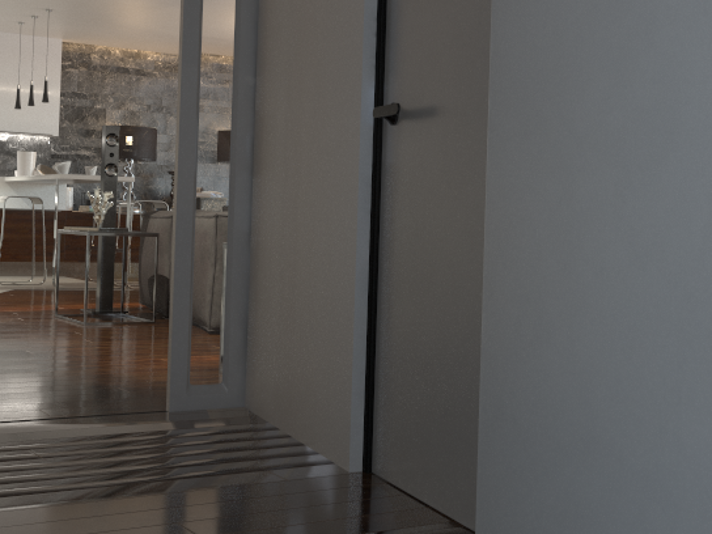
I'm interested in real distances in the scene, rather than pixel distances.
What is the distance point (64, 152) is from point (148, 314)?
5376 millimetres

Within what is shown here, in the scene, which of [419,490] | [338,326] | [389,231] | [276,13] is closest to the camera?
[419,490]

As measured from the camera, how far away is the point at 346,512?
2.72 meters

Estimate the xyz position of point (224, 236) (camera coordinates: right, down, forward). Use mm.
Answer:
(-465, -111, 4117)

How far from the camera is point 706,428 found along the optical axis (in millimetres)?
1442

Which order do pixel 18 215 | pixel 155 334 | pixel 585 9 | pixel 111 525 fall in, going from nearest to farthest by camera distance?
pixel 585 9
pixel 111 525
pixel 155 334
pixel 18 215

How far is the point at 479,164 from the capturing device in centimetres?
256

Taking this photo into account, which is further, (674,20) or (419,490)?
(419,490)

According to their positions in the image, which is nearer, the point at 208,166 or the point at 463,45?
the point at 463,45

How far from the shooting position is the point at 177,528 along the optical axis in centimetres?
255

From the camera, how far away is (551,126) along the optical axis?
1.80 metres

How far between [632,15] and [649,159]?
212 mm

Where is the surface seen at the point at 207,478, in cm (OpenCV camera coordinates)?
(-38, 54, 303)

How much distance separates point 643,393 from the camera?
1.57 meters

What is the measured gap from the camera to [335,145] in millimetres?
3295

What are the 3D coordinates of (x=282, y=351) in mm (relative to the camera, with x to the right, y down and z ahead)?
(-237, 270, 3749)

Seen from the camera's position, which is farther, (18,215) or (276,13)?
(18,215)

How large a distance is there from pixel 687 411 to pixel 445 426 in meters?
1.26

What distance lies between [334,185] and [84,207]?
9298mm

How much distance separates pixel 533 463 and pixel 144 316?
6.14 m

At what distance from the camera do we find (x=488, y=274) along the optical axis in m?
1.99

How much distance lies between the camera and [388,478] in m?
3.03

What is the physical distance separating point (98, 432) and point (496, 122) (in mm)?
2094
